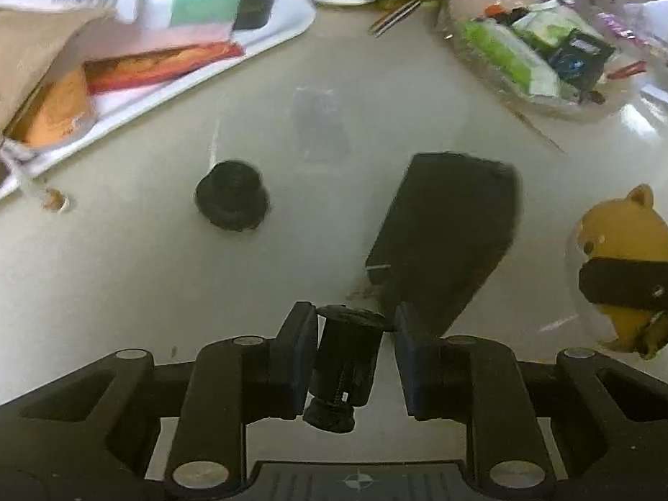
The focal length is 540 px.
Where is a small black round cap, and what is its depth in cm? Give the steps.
Pixel: (232, 199)
Edges: (209, 173), (261, 222)
Size in pixels = √((261 - 209)² + (222 - 173)²) = 71 px
True size ≈ 3.9 cm
Distance = focal length · true size / size in pixels = 540 · 3.9 / 71 = 29.7 cm
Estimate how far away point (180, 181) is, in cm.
30.0
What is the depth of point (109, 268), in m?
0.247
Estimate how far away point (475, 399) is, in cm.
8.0
